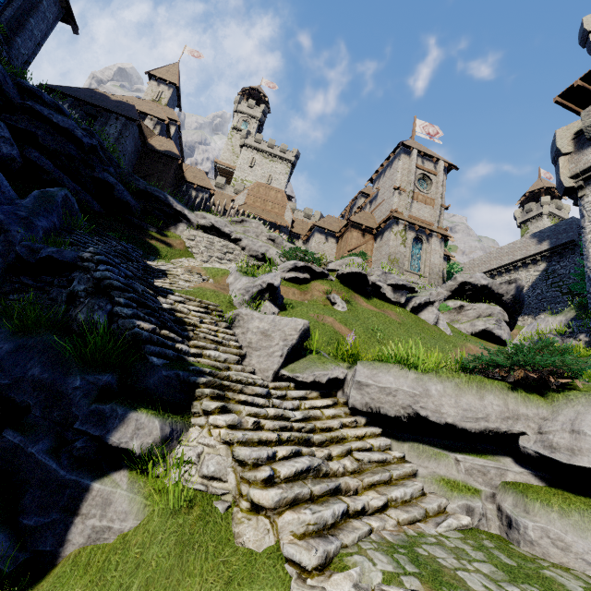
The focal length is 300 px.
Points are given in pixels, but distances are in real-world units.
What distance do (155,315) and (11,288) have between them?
4445 mm

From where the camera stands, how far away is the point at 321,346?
884cm

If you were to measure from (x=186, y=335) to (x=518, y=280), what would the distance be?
25796 millimetres

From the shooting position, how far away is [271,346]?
302 inches

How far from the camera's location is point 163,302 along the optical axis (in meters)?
8.18

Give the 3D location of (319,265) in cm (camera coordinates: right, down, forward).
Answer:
(133, -170, 1675)

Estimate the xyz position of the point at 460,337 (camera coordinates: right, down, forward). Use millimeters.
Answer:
(9239, 2355, 16562)

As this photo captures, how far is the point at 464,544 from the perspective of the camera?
4238 millimetres

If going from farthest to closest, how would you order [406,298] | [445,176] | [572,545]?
[445,176] → [406,298] → [572,545]

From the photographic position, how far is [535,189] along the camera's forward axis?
194ft

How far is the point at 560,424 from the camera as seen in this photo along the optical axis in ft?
16.7

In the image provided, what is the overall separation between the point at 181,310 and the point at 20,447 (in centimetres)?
430

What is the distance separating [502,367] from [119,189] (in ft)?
64.2

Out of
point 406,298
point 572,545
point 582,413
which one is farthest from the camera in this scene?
point 406,298

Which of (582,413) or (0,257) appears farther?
(0,257)

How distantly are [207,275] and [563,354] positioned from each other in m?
11.4

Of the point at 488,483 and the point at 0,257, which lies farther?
the point at 0,257

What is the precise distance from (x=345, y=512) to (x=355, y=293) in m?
13.2

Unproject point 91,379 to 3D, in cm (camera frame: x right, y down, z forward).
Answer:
(-299, 124, 434)

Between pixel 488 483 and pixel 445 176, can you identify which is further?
pixel 445 176

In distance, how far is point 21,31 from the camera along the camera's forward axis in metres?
15.4

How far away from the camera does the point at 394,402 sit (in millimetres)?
6289

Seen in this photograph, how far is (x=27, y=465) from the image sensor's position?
4.22m
